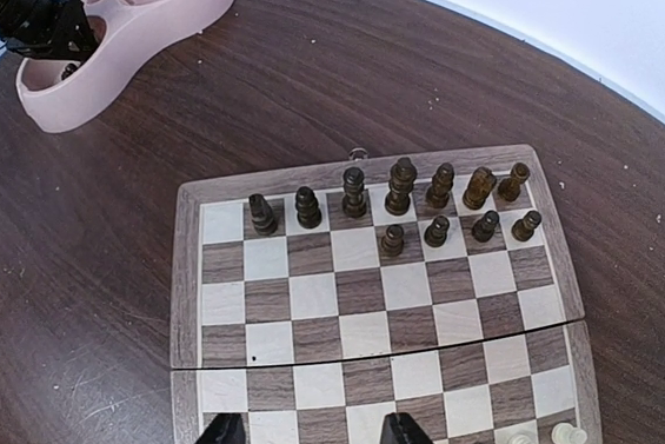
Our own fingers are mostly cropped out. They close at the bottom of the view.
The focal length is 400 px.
<question>Say whether the arm needs to shift left or right to align with the chessboard located at (x=460, y=335).</question>
<answer>right</answer>
<question>Determine the left-right offset of the dark pawn located at (x=524, y=229) from the fingertips. Use mm. Roughly is fine. Digits only. Use signs: + is right.</question>
<answer>147</answer>
<question>what's the in-plane offset to the tiny dark wooden chessman located at (x=510, y=185) from the tool tip's line
Use mm. Roughly is fine. Digits only. Use signs: + is right and down.</question>
<answer>143, -6</answer>
